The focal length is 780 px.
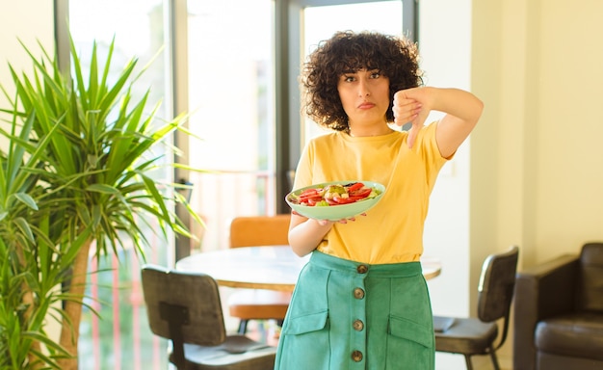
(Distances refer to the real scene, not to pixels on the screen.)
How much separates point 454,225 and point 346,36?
248 cm

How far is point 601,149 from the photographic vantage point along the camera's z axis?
167 inches

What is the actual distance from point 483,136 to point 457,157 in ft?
0.68

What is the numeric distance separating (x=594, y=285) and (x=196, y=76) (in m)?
2.43

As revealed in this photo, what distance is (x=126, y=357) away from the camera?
13.3 feet

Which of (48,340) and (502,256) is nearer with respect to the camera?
(48,340)

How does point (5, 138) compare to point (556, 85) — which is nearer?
point (5, 138)

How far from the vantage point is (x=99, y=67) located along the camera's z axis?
11.2 ft

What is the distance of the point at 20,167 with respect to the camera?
7.14 feet

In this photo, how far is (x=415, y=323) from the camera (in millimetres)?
1607

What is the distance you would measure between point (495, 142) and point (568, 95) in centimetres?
50

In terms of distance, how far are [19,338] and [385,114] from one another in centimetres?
128

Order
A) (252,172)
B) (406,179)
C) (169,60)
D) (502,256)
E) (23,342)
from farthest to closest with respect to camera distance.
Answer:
(252,172) → (169,60) → (502,256) → (23,342) → (406,179)

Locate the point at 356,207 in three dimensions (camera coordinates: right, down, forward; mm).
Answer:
(107, 44, 1505)

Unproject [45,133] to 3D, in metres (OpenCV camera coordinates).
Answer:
(-0.75, -0.15, 2.26)

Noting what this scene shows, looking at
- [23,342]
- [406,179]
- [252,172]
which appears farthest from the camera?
[252,172]

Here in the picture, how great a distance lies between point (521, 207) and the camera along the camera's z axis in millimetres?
4277

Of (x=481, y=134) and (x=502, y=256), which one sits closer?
(x=502, y=256)

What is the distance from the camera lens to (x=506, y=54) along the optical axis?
4242mm

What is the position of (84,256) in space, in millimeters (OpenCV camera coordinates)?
(-687, 227, 2451)

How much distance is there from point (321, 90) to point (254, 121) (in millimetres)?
2990

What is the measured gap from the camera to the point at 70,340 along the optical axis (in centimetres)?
248

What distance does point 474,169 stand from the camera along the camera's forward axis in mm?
4047
